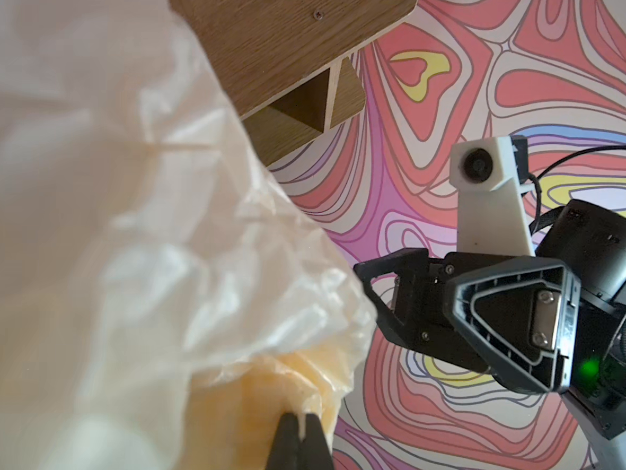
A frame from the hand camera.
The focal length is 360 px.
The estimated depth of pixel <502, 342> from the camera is 0.180 meters.
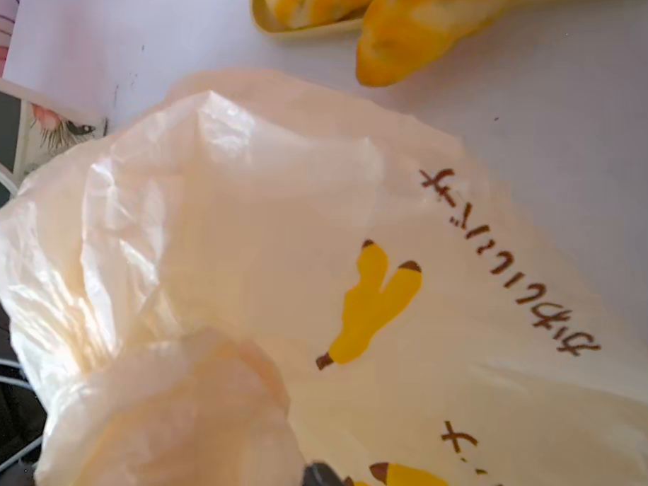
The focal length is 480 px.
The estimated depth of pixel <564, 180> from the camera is 0.249 meters.
